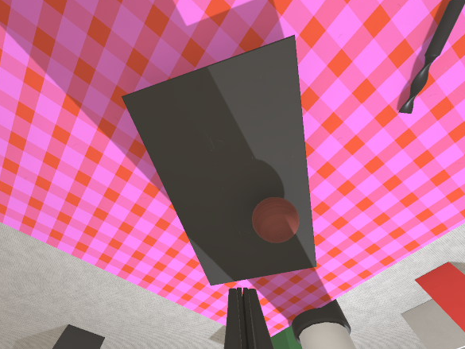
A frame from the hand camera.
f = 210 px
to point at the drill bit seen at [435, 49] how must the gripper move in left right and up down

15.4 cm to the right, 11.1 cm up

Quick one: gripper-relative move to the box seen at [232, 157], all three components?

0.1 cm to the left, 3.0 cm up, 11.8 cm forward

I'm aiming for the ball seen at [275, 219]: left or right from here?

right

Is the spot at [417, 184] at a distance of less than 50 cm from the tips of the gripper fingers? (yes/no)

yes

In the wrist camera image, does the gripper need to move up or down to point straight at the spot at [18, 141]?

up

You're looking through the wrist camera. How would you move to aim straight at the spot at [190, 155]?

4.0 cm to the left, 3.2 cm up

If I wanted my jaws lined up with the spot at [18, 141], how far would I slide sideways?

22.0 cm to the left

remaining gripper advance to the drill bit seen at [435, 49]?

13.7 cm

